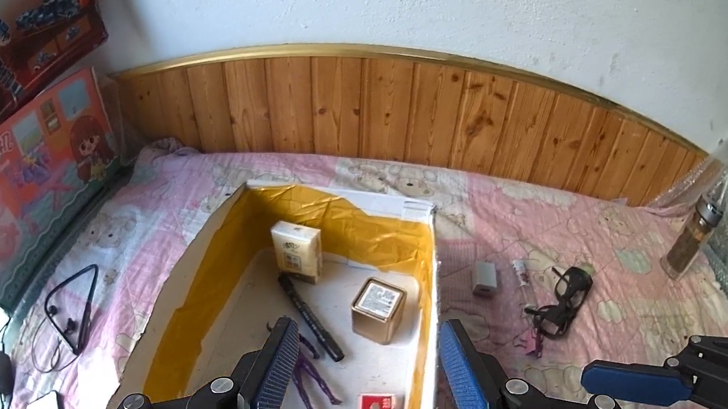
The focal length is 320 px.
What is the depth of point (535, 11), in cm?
37.1
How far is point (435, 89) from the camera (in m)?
0.504
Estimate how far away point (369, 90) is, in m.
0.520
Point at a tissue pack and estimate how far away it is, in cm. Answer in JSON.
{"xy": [297, 251], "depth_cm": 35.7}
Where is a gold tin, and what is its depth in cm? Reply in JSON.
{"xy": [379, 309], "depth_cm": 31.2}
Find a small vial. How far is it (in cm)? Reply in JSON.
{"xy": [521, 272], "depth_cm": 41.0}
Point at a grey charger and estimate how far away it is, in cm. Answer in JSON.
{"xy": [485, 277], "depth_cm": 39.0}
